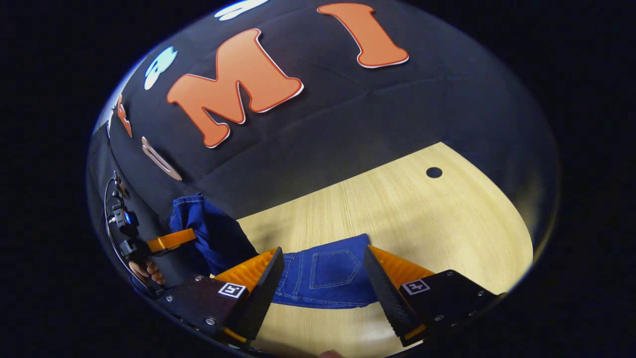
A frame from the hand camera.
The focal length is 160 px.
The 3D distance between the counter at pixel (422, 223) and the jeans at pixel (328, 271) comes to 10.0 inches.
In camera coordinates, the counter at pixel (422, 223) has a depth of 11.9 inches.
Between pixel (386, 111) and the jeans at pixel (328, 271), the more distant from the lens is pixel (386, 111).
